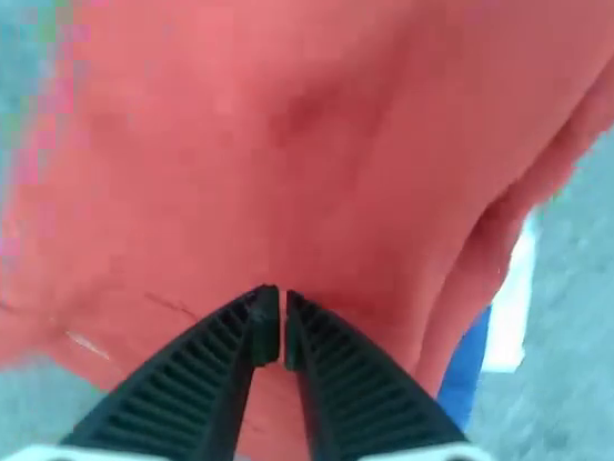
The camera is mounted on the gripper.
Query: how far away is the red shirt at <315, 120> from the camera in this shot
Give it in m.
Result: 0.179
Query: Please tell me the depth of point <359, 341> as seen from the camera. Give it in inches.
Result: 4.3
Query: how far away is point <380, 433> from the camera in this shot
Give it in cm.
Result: 8.5
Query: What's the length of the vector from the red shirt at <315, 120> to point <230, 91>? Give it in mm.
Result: 34
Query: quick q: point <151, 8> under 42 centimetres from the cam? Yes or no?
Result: yes
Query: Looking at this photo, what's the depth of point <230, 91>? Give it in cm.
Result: 18.3
